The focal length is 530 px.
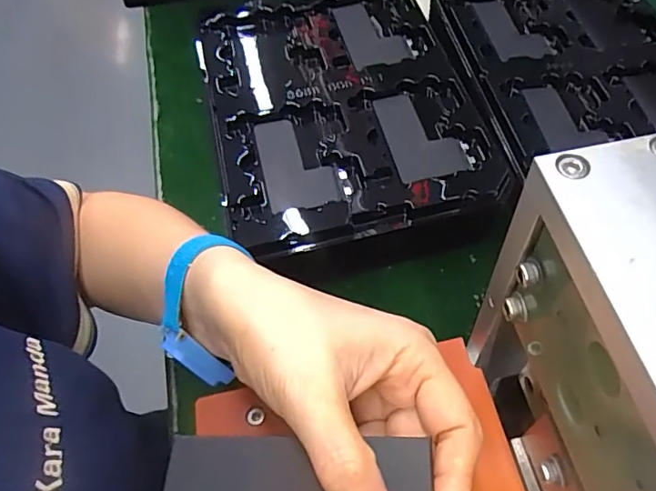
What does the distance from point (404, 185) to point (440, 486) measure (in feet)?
0.819

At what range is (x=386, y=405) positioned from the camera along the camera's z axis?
8.28 inches

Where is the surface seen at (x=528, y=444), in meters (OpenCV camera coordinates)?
(0.091, 0.090, 0.230)

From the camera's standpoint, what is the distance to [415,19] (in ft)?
1.620

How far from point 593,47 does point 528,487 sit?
418 millimetres

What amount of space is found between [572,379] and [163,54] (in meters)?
0.552

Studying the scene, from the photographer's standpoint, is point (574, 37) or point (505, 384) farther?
point (574, 37)

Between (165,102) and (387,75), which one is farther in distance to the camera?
(165,102)

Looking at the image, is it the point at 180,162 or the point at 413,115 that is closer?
the point at 413,115

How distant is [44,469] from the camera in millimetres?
205

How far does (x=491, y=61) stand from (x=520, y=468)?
0.378m

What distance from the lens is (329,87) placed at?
0.452 metres

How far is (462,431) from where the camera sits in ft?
0.608

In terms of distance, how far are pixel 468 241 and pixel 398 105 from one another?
5.12 inches

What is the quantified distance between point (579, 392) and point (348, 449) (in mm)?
76

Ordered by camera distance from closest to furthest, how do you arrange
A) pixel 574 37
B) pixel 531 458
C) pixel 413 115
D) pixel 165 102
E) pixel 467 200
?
pixel 531 458 < pixel 467 200 < pixel 413 115 < pixel 574 37 < pixel 165 102

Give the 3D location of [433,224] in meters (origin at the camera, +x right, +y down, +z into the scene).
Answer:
(0.079, -0.016, 0.387)

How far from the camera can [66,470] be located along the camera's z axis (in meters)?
0.211

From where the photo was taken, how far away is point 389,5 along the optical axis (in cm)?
52.8

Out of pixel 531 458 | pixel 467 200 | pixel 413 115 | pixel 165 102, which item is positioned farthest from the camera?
pixel 165 102

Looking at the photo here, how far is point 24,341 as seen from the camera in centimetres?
23.8

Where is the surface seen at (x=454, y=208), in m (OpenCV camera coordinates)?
(0.094, -0.027, 0.382)

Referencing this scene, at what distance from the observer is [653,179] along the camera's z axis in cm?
14.2
